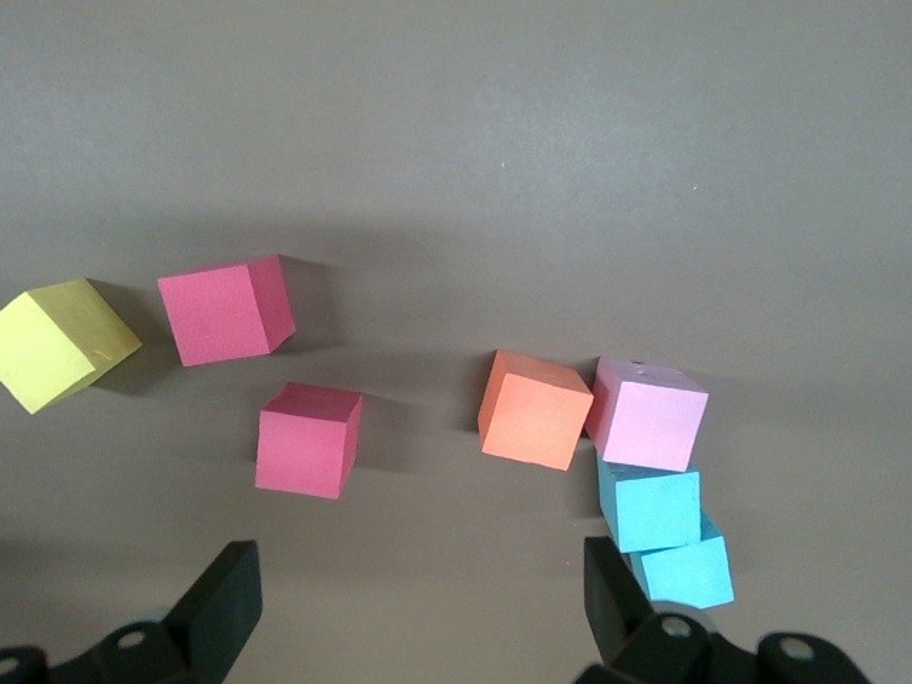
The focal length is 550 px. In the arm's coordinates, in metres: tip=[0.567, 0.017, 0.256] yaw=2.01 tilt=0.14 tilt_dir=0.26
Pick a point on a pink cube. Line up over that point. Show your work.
Pink cube: pixel (230, 309)
Going straight down, the gripper lands at: (450, 336)
Error right in the picture: about -0.138 m
Error up in the picture: about 0.033 m
Picture right, in the arm's axes = (cos(yaw), sin(yaw)) = (cos(2.01), sin(2.01)) = (-0.425, 0.905)
Picture up, in the arm's axes = (-sin(yaw), cos(yaw)) = (-0.905, -0.425)
Move = error right * picture right + error up * picture up = -0.138 * (-0.425, 0.905) + 0.033 * (-0.905, -0.425) = (0.029, -0.139) m
Target = tip + move = (0.567, 0.017) + (0.029, -0.139) = (0.596, -0.122) m
Distance to move = sqrt(0.029^2 + (-0.139)^2) = 0.142 m
Lined up before moving (within 0.02 m)? 0.142 >= 0.02, so no
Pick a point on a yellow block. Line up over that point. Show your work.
Yellow block: pixel (64, 338)
Going straight down, the gripper lands at: (450, 336)
Error right in the picture: about -0.251 m
Error up in the picture: about 0.014 m
Picture right, in the arm's axes = (cos(yaw), sin(yaw)) = (cos(2.01), sin(2.01)) = (-0.425, 0.905)
Picture up, in the arm's axes = (-sin(yaw), cos(yaw)) = (-0.905, -0.425)
Move = error right * picture right + error up * picture up = -0.251 * (-0.425, 0.905) + 0.014 * (-0.905, -0.425) = (0.094, -0.233) m
Target = tip + move = (0.567, 0.017) + (0.094, -0.233) = (0.661, -0.216) m
Distance to move = sqrt(0.094^2 + (-0.233)^2) = 0.251 m
Lined up before moving (within 0.02 m)? 0.251 >= 0.02, so no
